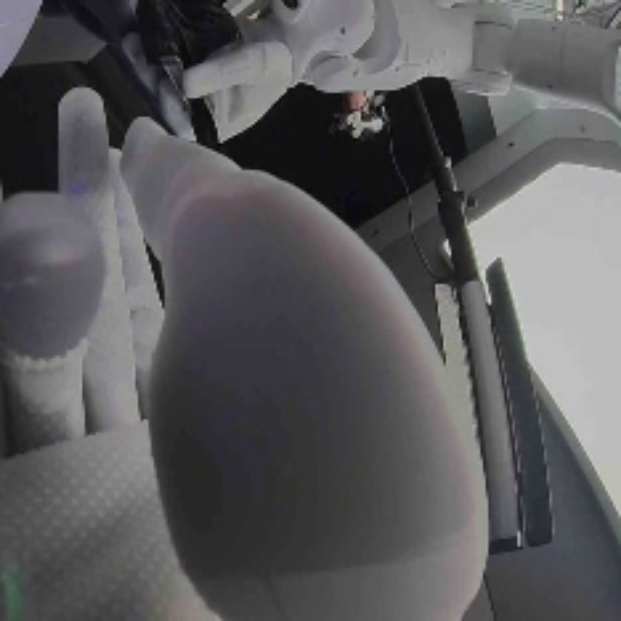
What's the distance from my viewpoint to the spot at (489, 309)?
Roughly 24.3in.
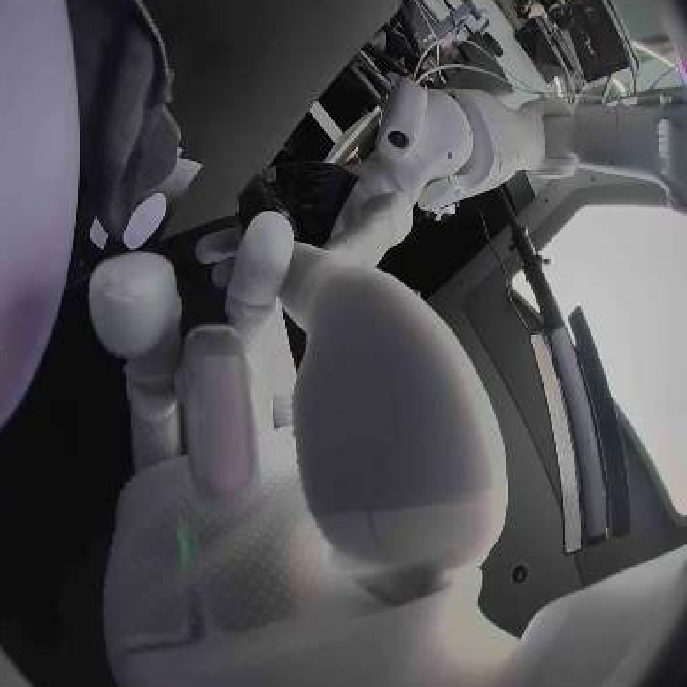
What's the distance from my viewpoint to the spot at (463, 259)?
Roughly 114.3in.
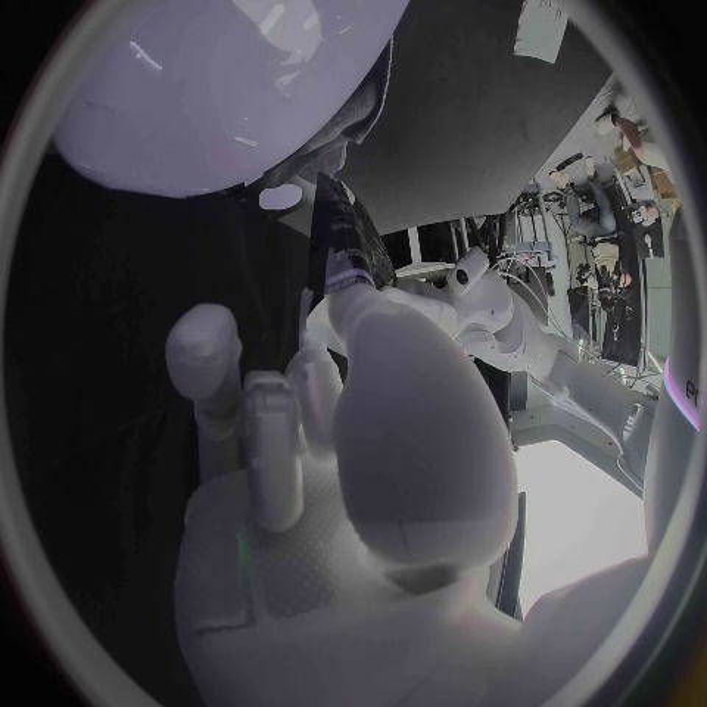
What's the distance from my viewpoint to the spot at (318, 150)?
Roughly 7.7in.
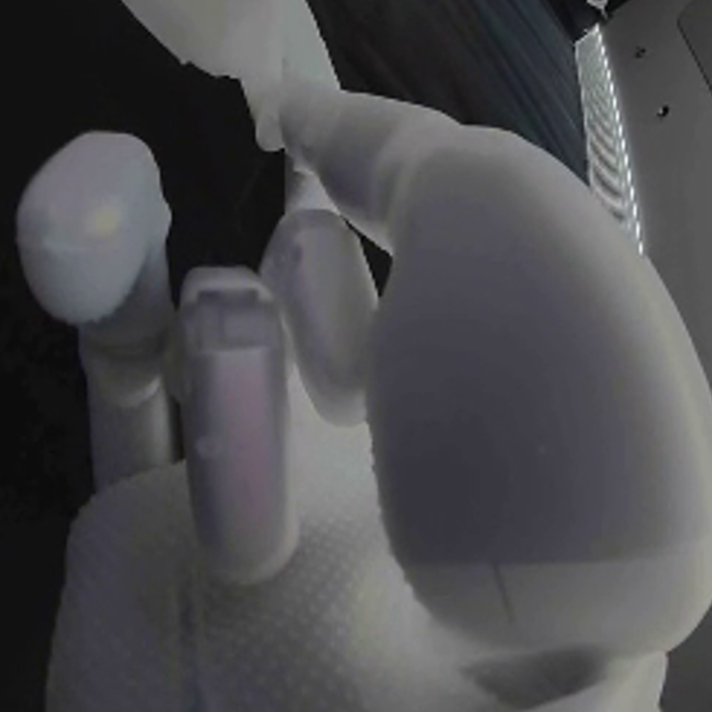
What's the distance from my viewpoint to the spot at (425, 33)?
Roughly 40.2in.
